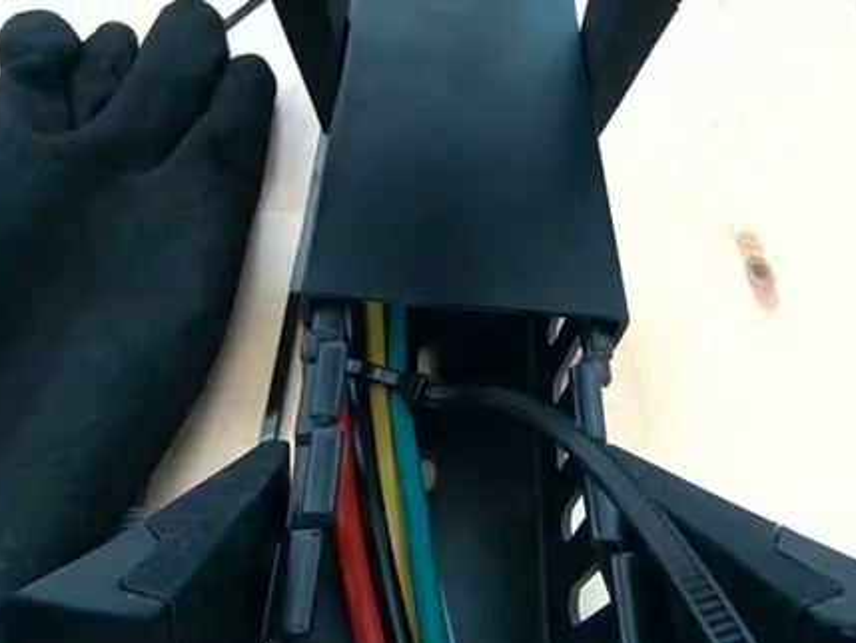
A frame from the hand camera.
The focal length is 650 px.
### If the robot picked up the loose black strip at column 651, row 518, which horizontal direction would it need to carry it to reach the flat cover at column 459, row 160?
Left

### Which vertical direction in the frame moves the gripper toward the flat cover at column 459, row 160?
Up

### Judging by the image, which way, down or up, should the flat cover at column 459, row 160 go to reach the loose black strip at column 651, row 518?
Down

